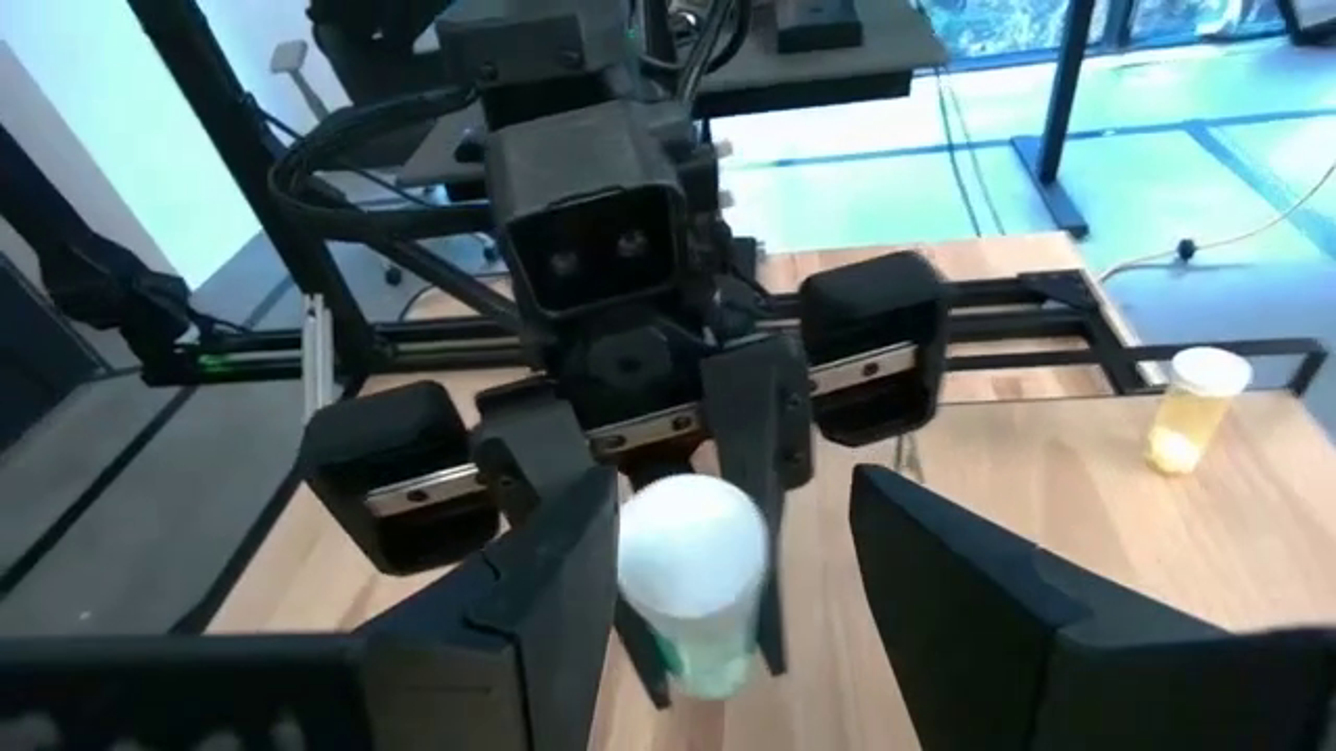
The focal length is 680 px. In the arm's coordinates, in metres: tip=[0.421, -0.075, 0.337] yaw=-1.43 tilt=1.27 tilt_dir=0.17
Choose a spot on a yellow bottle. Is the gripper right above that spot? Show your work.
Yellow bottle: at (1213, 374)
Where the gripper would land: below the picture
Error right in the picture ~ 0.210 m
Error up in the picture ~ 0.156 m
Picture right, in the arm's axes = (cos(yaw), sin(yaw)) = (cos(-1.43), sin(-1.43)) = (0.140, -0.990)
Picture up, in the arm's axes = (-sin(yaw), cos(yaw)) = (0.990, 0.140)
Move = error right * picture right + error up * picture up = 0.210 * (0.140, -0.990) + 0.156 * (0.990, 0.140) = (0.184, -0.186) m
New position = tip + move = (0.421, -0.075) + (0.184, -0.186) = (0.605, -0.261) m
Length of the move = sqrt(0.184**2 + (-0.186)**2) = 0.262 m
Lined up (within 0.02 m)? 0.262 >= 0.02, so no
